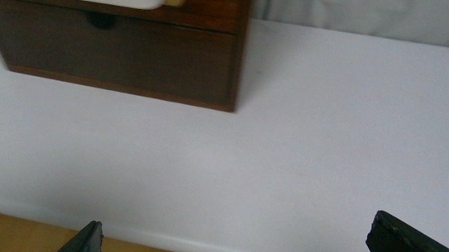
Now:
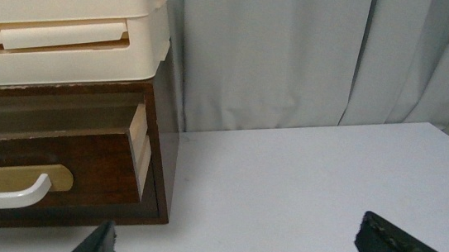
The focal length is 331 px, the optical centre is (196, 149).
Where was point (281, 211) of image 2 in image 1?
[355, 127]
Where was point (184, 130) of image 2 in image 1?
[264, 18]
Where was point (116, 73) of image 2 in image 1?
out of view
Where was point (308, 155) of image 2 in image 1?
[399, 74]
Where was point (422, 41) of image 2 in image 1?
out of view
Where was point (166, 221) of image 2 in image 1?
[232, 110]
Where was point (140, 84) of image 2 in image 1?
out of view
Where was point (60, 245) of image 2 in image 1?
[124, 111]
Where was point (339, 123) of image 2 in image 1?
out of view
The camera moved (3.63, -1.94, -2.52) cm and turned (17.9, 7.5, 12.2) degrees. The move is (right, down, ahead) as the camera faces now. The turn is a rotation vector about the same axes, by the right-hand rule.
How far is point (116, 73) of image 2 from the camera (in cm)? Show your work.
Same point in image 1: out of view, so can't triangulate
Estimated depth ≈ 36.7 cm
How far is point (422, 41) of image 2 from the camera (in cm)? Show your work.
Same point in image 1: out of view, so can't triangulate
Estimated depth ≈ 63.4 cm
